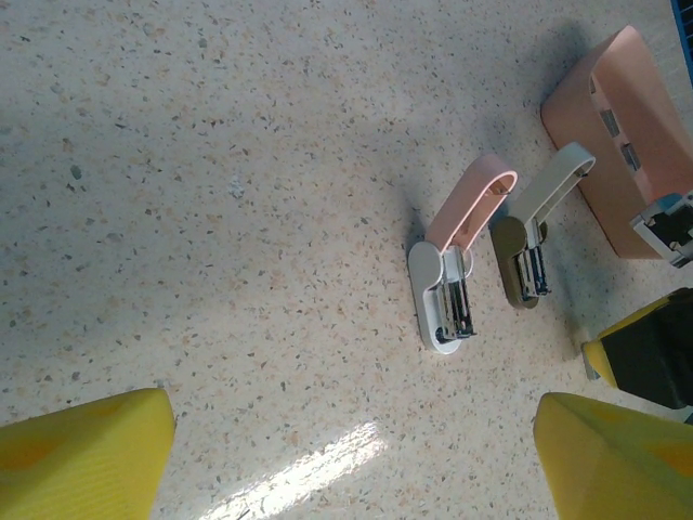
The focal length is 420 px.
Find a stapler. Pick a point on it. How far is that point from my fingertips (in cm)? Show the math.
Where the fingertips would meet: at (352, 414), depth ≈ 9.3 cm
Stapler: at (439, 271), depth ≈ 22.7 cm
Ahead = object depth − fingertip depth = 22.7 − 9.3 = 13.4 cm
Right of the fingertips ≈ 4.9 cm
Down from the fingertips ≈ -2.8 cm
Straight-line distance = √(ahead² + right² + down²) = √(13.4² + 4.9² + (-2.8)²) = 14.5 cm
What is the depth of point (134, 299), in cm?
16.8
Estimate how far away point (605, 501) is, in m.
0.069
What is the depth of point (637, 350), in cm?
27.1
